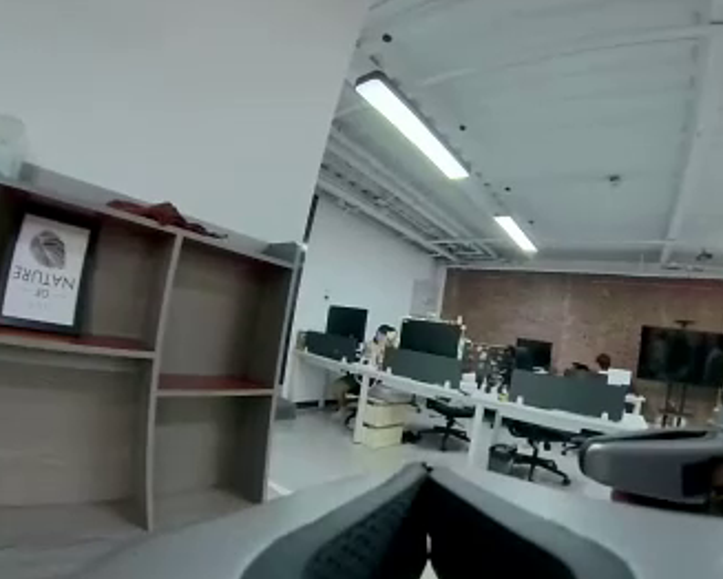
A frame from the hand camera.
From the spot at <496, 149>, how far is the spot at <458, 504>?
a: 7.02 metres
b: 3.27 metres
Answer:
b: 3.27 metres
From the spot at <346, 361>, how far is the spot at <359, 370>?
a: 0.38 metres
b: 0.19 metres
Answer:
a: 0.38 metres
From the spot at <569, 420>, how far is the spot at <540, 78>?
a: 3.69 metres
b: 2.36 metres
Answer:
b: 2.36 metres
